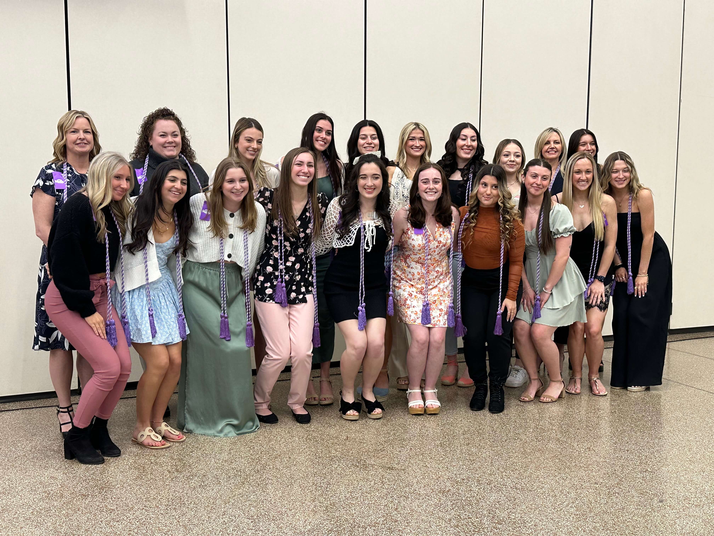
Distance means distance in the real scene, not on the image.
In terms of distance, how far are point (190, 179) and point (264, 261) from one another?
0.70m

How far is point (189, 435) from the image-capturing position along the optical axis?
3.45 meters

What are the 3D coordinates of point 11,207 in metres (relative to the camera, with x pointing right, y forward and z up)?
(-2.27, 4.07, 0.40)

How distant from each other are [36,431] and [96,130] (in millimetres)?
1765

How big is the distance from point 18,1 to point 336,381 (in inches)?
131

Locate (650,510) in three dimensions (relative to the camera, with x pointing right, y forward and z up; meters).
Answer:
(1.23, 2.60, -1.02)

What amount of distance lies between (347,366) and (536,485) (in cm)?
129

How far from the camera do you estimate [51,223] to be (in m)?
3.35

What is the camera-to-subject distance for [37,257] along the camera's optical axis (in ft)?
13.7

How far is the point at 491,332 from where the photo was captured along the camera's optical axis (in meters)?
3.85

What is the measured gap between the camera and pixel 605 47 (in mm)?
5707

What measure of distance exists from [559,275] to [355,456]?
176 centimetres

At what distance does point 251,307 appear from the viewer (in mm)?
4250

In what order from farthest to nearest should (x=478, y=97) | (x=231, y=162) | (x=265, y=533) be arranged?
(x=478, y=97)
(x=231, y=162)
(x=265, y=533)

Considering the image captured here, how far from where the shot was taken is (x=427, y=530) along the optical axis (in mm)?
2422

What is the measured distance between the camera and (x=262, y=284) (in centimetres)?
361

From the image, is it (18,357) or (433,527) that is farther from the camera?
(18,357)

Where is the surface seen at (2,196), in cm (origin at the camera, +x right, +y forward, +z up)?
(-231, 404, 47)

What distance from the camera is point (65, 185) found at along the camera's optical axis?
3334 mm

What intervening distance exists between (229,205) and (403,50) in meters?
2.43

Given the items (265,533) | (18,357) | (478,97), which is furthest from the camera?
(478,97)

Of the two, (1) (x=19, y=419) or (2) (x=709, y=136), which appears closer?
(1) (x=19, y=419)
